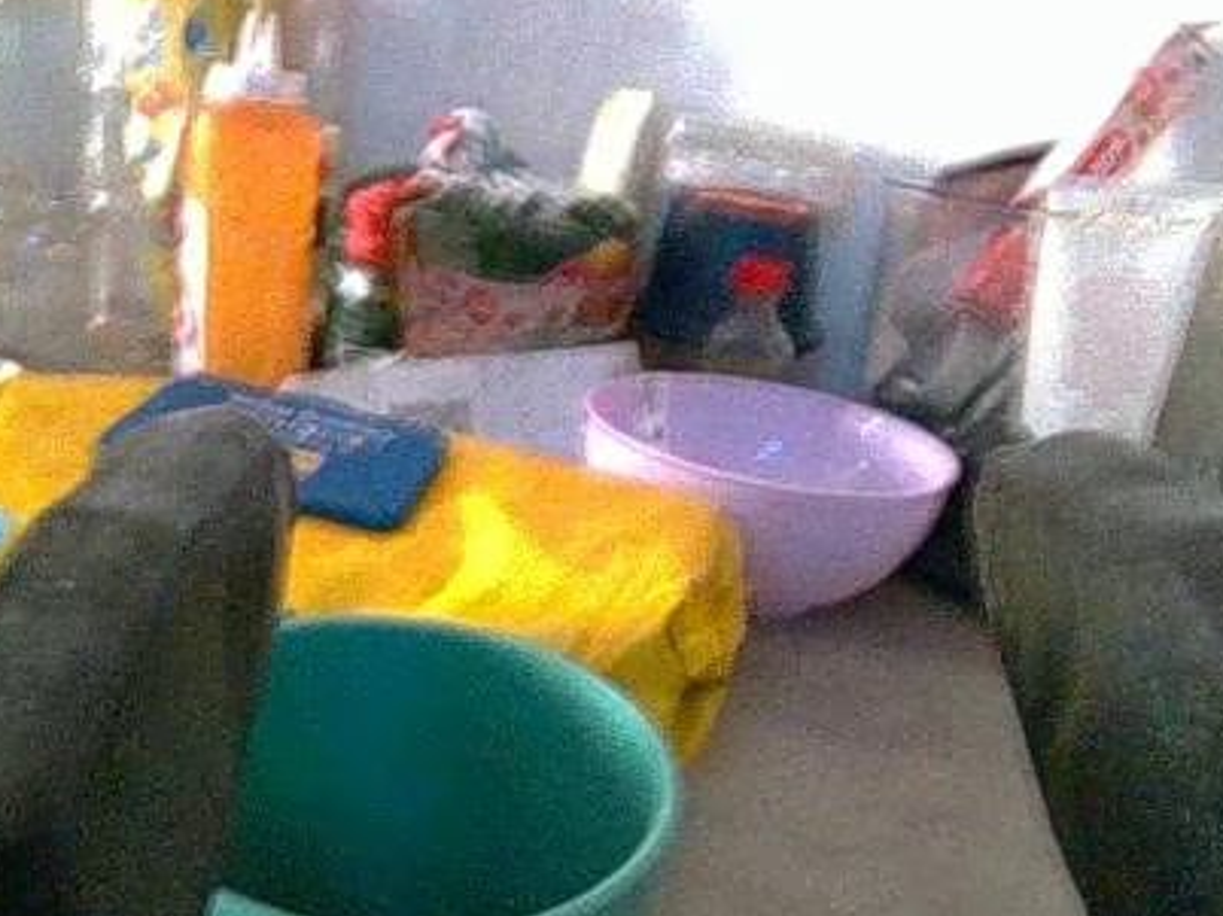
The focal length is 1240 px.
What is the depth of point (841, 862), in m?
0.302
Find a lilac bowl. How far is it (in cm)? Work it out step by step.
Pixel: (862, 494)
Opposite edges: (585, 435), (917, 545)
Size in the image = sqrt((917 - 585)**2 + (545 - 435)**2) = 350 px
Real size ~ 11.9 cm
Distance from the camera = focal length * real size / size in the image = 1240 * 11.9 / 350 = 42.2 cm
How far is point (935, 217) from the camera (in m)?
0.536
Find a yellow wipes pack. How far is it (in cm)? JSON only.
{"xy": [594, 564], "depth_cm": 31.7}
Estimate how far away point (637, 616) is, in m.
0.303
